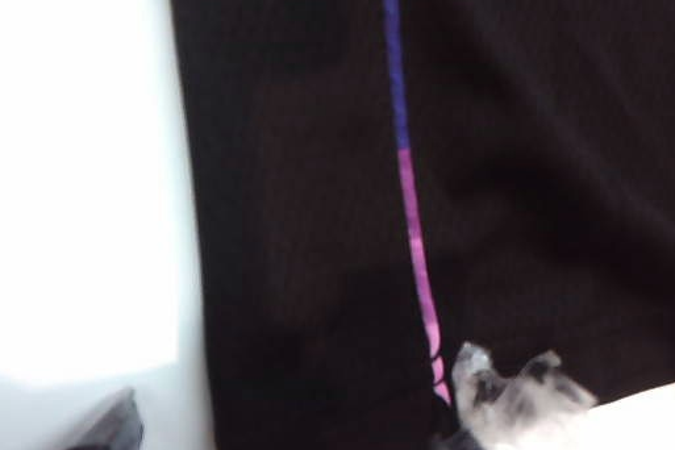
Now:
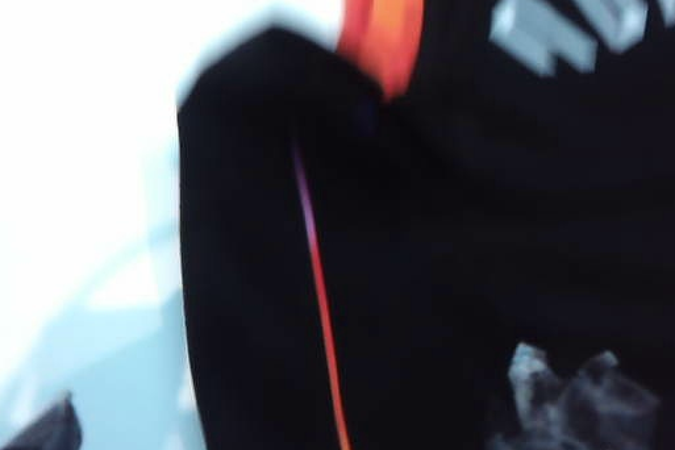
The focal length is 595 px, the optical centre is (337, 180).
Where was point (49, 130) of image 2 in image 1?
out of view
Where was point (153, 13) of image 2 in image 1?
out of view
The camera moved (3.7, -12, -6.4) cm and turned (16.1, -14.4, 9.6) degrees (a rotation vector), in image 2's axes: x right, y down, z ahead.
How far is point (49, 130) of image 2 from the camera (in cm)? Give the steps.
In image 1: out of view, so can't triangulate
Depth by eye ≈ 17.9 cm
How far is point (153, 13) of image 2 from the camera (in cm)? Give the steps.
In image 1: out of view, so can't triangulate
Depth by eye ≈ 19.2 cm
